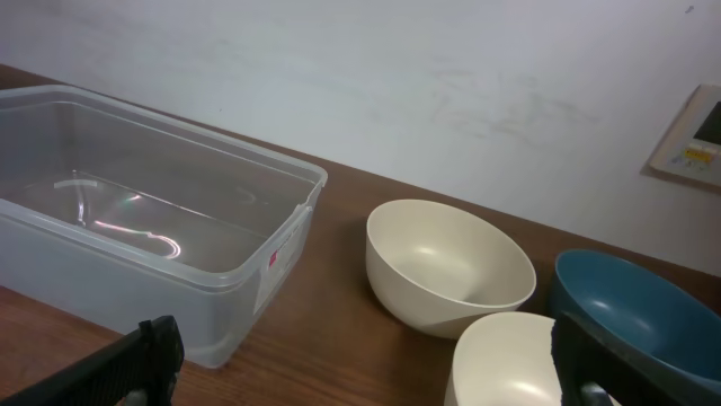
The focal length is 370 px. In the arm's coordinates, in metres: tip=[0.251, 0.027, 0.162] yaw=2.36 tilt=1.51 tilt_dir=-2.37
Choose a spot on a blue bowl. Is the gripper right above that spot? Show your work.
Blue bowl: pixel (606, 291)
Where the gripper would land: below the image
Error right in the image: about 0.334 m
Error up in the image: about 0.262 m
Image right, in the arm's axes = (cos(yaw), sin(yaw)) = (cos(2.36), sin(2.36)) = (-0.710, 0.704)
Image up, in the arm's axes = (-sin(yaw), cos(yaw)) = (-0.704, -0.710)
Move = error right * image right + error up * image up = 0.334 * (-0.710, 0.704) + 0.262 * (-0.704, -0.710) = (-0.422, 0.049) m
New position = tip + move = (0.251, 0.027) + (-0.422, 0.049) = (-0.171, 0.076) m
Length of the move = sqrt((-0.422)^2 + 0.049^2) = 0.425 m
Lined up (within 0.02 m)? 0.425 >= 0.02, so no
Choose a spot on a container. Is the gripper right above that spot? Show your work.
Container: pixel (156, 212)
Where the gripper would land: below the image
Error right in the image: about -0.188 m
Error up in the image: about 0.276 m
Image right, in the arm's axes = (cos(yaw), sin(yaw)) = (cos(2.36), sin(2.36)) = (-0.710, 0.704)
Image up, in the arm's axes = (-sin(yaw), cos(yaw)) = (-0.704, -0.710)
Move = error right * image right + error up * image up = -0.188 * (-0.710, 0.704) + 0.276 * (-0.704, -0.710) = (-0.061, -0.328) m
New position = tip + move = (0.251, 0.027) + (-0.061, -0.328) = (0.190, -0.301) m
Length of the move = sqrt((-0.061)^2 + (-0.328)^2) = 0.334 m
Lined up (within 0.02 m)? 0.334 >= 0.02, so no
